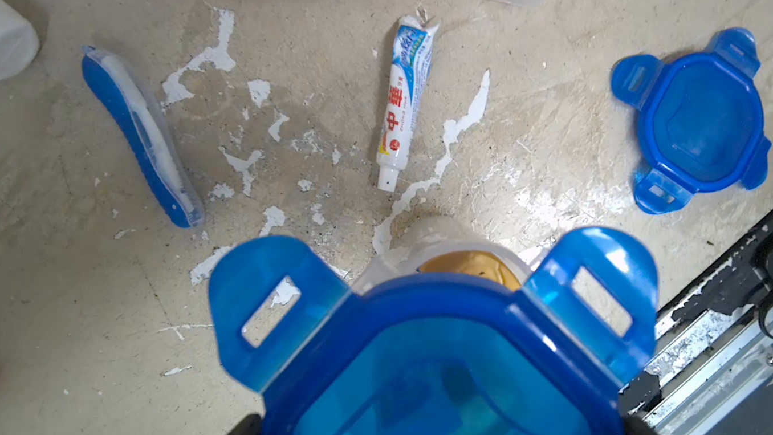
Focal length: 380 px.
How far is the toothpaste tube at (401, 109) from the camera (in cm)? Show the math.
Real span ~ 10.9 cm
Edge pixels: (388, 191), (419, 11)
Apparent span = sqrt((419 - 388)**2 + (191 - 11)**2) = 183 px
Distance = focal length * real span / apparent span = 380 * 10.9 / 183 = 22.6 cm
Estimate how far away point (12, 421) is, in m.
0.245
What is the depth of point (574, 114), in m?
0.257
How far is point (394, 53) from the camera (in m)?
0.227
